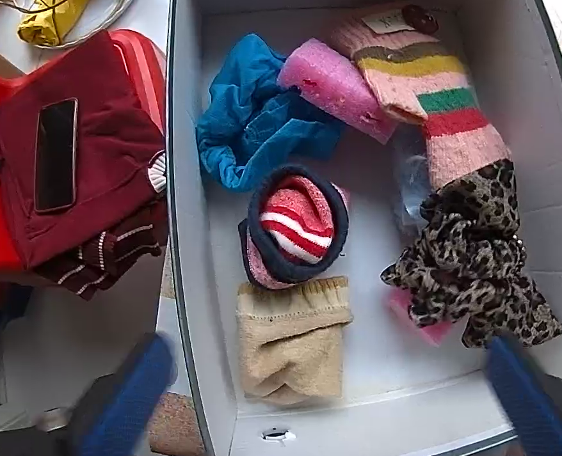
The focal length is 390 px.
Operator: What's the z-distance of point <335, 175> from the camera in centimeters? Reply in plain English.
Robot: Roughly 24.4 centimetres from the viewpoint.
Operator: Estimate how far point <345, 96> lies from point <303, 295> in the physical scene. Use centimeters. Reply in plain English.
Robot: Straight line: 10.6 centimetres.
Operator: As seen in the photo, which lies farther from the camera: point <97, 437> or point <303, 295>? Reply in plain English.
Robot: Point <303, 295>, it's more distant.
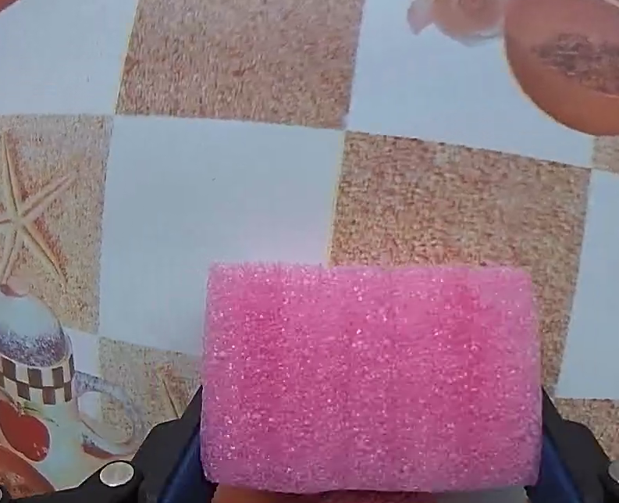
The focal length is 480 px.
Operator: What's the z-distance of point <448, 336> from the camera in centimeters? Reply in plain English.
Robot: Roughly 8.9 centimetres from the viewpoint.
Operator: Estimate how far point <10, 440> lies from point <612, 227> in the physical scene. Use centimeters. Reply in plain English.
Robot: Straight line: 20.7 centimetres.
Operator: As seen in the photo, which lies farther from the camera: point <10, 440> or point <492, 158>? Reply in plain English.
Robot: Point <10, 440>, it's more distant.
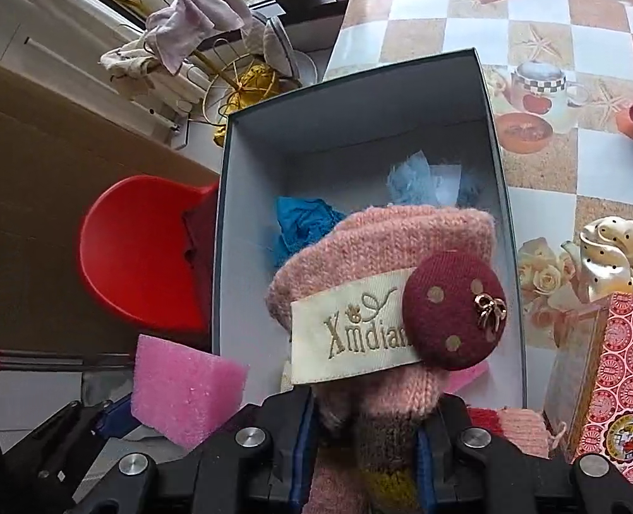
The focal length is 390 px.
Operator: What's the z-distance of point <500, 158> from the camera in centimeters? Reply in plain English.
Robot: Roughly 20.0 centimetres from the viewpoint.
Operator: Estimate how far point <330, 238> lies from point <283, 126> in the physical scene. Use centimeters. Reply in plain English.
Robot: Straight line: 25.0 centimetres.
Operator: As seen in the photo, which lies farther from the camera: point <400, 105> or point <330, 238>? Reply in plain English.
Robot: Point <400, 105>, it's more distant.
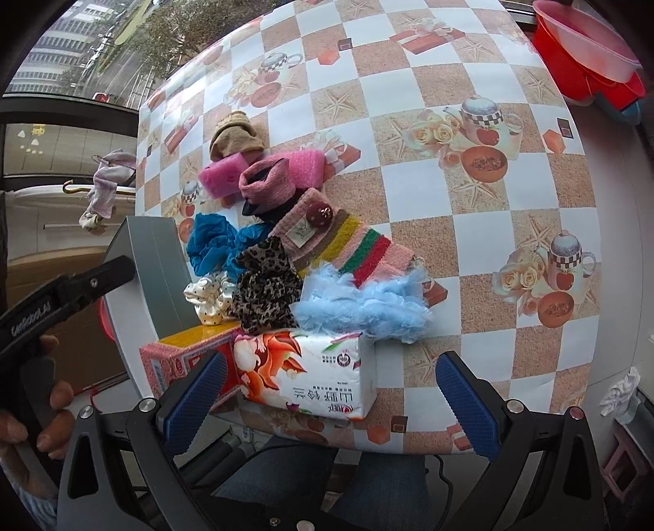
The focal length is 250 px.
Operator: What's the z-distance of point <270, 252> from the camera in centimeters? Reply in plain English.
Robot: Roughly 27.1 centimetres from the viewpoint.
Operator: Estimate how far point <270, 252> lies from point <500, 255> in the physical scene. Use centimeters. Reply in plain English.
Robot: Straight line: 25.1 centimetres.
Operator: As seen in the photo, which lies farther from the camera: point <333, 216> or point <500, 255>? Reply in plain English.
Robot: Point <333, 216>, it's more distant.
